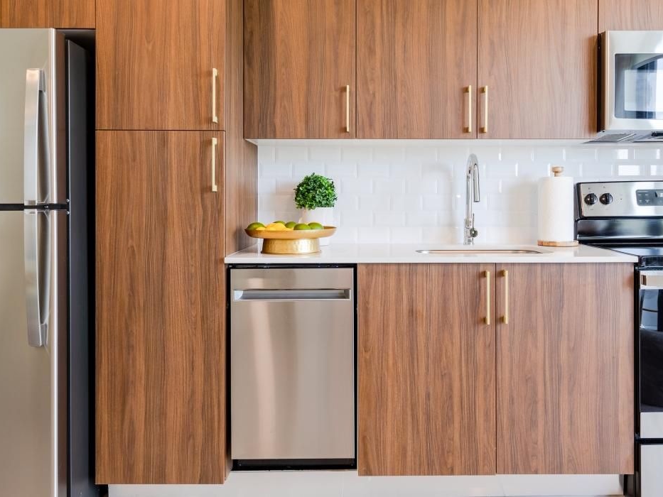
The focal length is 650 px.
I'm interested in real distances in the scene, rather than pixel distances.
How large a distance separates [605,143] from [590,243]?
0.43 metres

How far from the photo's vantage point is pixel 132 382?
7.25 ft

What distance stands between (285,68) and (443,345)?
120 centimetres

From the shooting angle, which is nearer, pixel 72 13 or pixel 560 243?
pixel 72 13

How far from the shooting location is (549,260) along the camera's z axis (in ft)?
7.02

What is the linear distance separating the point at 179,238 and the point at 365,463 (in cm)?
98

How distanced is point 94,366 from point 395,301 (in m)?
1.05

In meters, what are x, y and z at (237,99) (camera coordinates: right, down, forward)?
(-0.34, -0.54, 2.40)

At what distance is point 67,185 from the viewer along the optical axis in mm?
2111

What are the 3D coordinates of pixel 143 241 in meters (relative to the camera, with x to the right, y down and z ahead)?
(-0.61, -0.02, 2.18)

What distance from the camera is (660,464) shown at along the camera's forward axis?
6.98 feet

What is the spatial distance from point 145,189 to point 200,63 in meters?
0.45

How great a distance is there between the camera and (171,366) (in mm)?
2198

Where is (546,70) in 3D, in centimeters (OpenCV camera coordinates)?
(83, -68, 244)

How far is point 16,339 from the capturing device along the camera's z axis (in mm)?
2024

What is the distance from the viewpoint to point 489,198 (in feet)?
9.20

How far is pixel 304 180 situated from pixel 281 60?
1.65 feet

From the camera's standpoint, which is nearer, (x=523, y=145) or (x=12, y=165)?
(x=12, y=165)

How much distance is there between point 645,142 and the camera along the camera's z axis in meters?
2.67

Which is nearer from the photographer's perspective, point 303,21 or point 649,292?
point 649,292

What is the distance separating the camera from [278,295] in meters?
2.20
